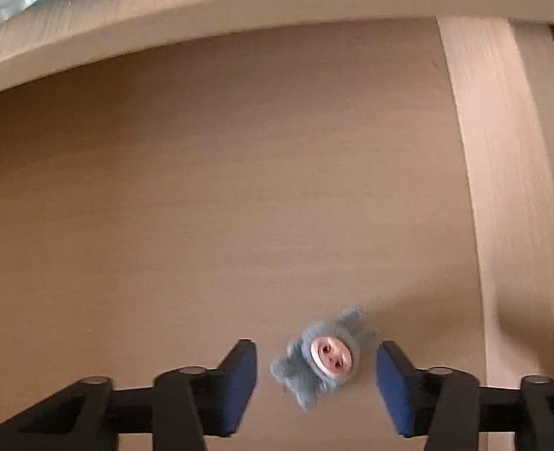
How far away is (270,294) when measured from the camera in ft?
0.67

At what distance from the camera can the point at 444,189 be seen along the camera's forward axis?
0.20 meters

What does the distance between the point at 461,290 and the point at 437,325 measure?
0.065 feet

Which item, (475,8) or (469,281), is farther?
(469,281)

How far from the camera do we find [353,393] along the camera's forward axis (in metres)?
0.18

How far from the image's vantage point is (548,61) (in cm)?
12.8

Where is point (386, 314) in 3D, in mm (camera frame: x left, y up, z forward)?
(-50, -40, 193)

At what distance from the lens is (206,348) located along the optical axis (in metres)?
0.20

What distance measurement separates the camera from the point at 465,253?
0.19 meters

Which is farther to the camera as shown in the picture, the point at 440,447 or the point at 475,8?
the point at 475,8

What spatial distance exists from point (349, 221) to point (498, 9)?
12.0 centimetres

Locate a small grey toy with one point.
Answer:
[321,364]

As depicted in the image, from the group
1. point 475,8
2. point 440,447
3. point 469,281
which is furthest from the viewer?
point 469,281

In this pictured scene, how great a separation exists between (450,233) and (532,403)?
133 millimetres

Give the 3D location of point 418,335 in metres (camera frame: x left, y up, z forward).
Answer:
(-0.064, -0.049, 0.188)

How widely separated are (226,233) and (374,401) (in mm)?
106

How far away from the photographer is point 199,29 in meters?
0.12

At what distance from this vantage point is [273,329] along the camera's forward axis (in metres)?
0.20
